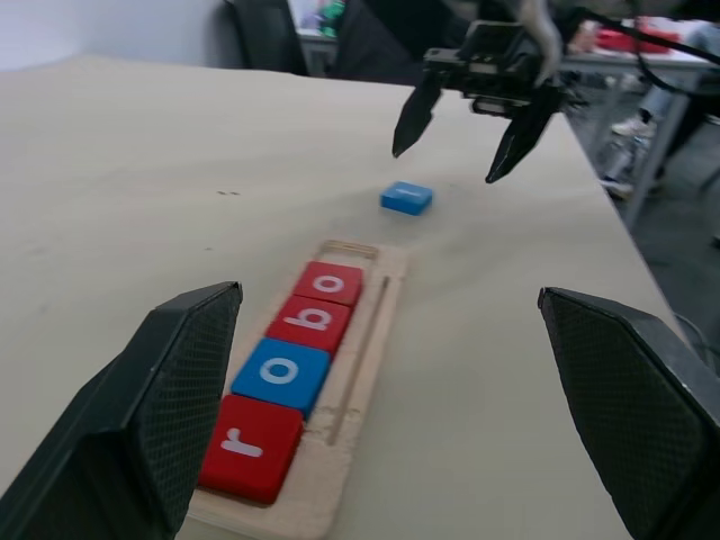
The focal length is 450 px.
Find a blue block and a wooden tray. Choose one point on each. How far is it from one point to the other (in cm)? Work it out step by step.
Blue block: at (284, 374), depth ~ 17.1 cm
Wooden tray: at (304, 511), depth ~ 13.4 cm
Gap in the image plane ~ 3.6 cm
Depth gap = 17.1 - 13.4 = 3.7 cm
Total distance = sqrt(gap in the image plane**2 + depth gap**2) = sqrt(3.6**2 + 3.7**2) = 5.2 cm
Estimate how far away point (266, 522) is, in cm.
13.1
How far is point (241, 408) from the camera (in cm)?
15.5
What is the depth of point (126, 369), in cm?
6.3
